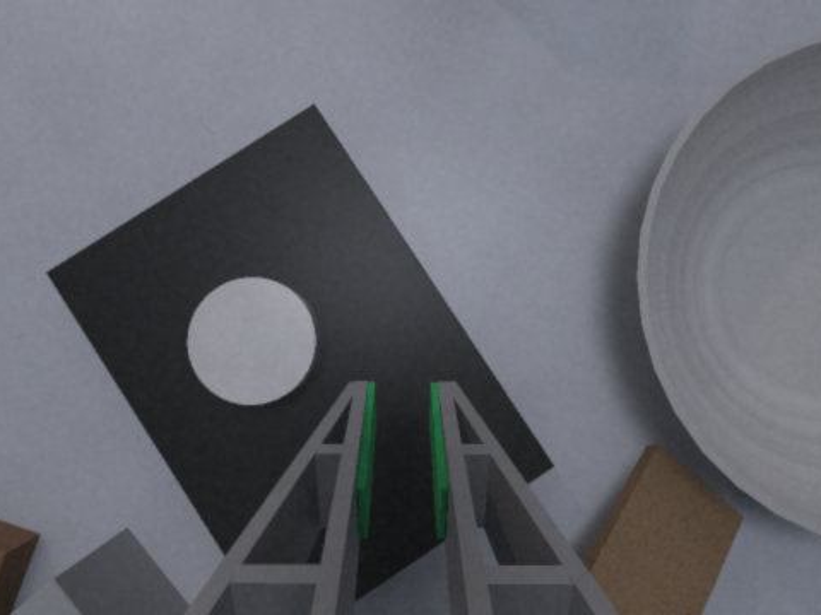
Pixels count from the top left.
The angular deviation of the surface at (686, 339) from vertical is 55°.
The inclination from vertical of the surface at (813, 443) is 56°.
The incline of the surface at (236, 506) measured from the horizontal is 0°.
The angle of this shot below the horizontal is 86°.
